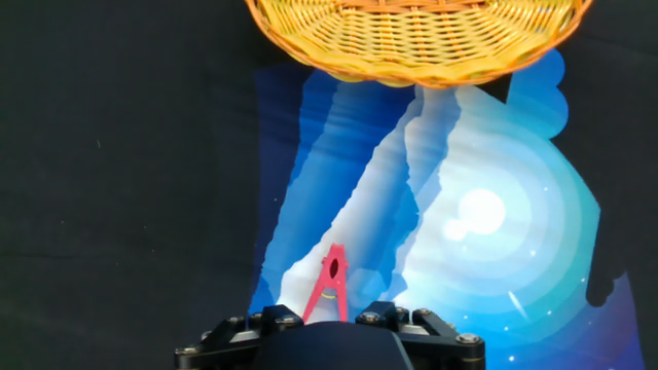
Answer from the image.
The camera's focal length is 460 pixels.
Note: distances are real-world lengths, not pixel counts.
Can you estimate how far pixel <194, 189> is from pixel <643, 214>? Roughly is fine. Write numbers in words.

two hundred ninety-one millimetres

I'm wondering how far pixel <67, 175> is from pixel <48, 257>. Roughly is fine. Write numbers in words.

fifty-three millimetres

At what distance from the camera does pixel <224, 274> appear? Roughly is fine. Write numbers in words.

two hundred ninety-two millimetres

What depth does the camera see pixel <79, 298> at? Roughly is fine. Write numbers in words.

two hundred eighty-eight millimetres

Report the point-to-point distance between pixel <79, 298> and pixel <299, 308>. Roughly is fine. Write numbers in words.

one hundred thirty-six millimetres

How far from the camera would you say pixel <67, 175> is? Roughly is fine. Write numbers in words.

two hundred ninety-nine millimetres

